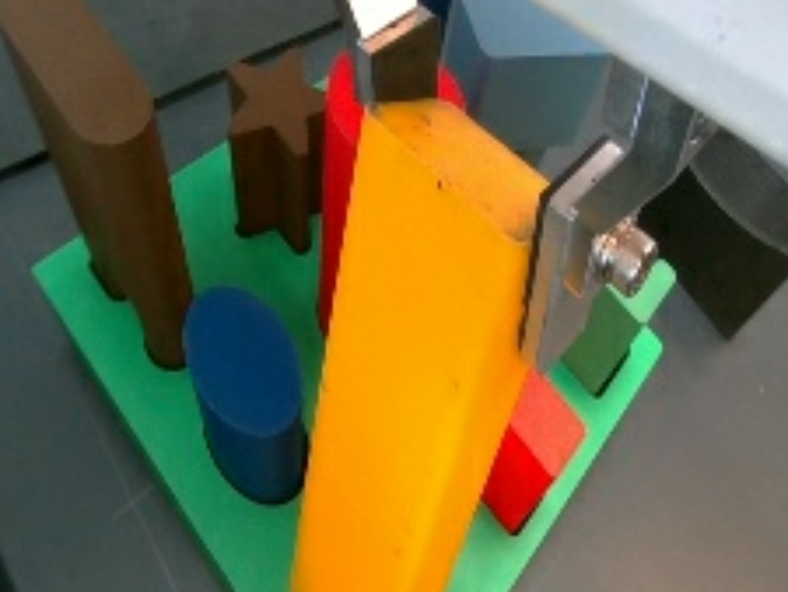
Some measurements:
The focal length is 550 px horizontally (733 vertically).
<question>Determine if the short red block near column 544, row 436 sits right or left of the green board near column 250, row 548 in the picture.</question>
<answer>right</answer>
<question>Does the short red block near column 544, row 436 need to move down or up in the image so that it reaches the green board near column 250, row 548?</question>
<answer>down</answer>
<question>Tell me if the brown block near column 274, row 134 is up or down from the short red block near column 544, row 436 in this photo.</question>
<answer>up</answer>
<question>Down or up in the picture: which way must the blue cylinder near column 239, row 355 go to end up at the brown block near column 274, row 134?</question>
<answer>up</answer>
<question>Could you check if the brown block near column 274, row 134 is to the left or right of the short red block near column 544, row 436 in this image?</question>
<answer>left</answer>
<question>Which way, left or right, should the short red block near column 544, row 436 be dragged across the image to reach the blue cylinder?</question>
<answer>left</answer>
